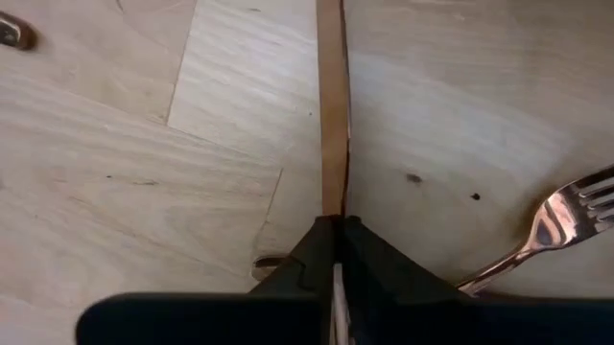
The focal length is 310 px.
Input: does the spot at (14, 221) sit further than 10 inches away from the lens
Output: No
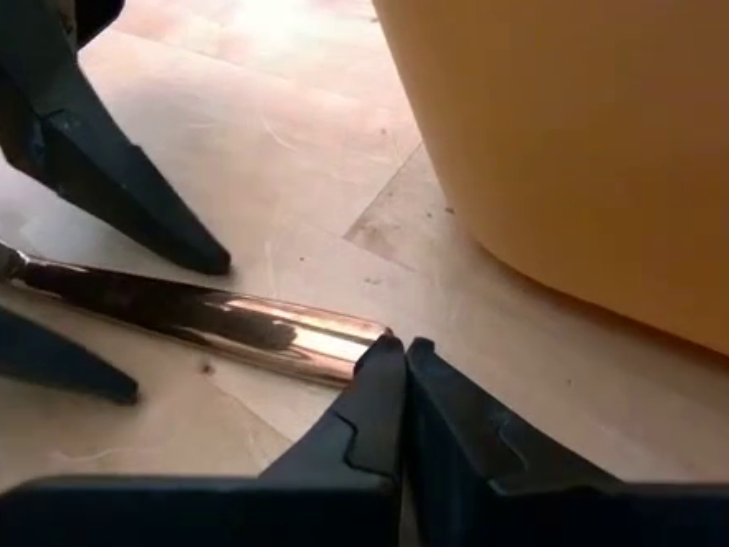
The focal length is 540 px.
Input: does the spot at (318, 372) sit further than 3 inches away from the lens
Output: Yes
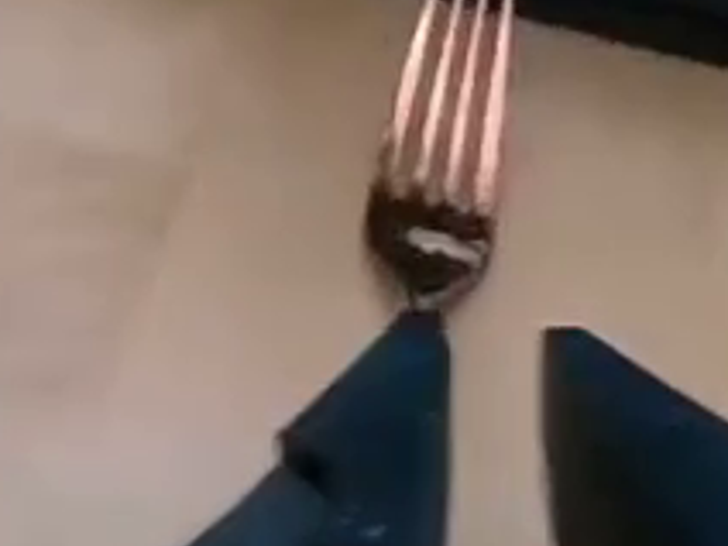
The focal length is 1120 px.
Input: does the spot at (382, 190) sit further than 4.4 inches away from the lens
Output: Yes
